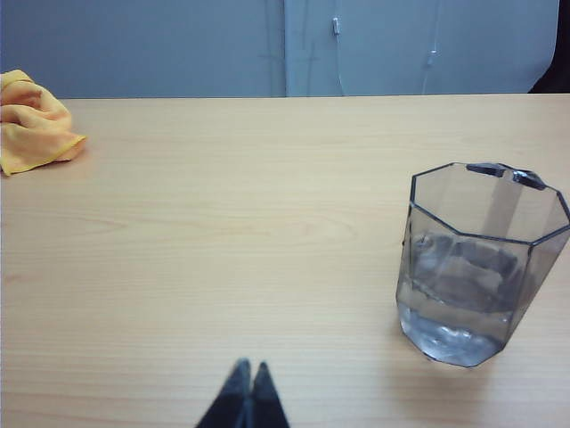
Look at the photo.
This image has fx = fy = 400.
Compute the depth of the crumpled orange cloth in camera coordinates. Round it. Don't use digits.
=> Forty-eight centimetres
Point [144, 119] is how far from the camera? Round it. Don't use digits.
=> Sixty centimetres
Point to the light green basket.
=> Not visible
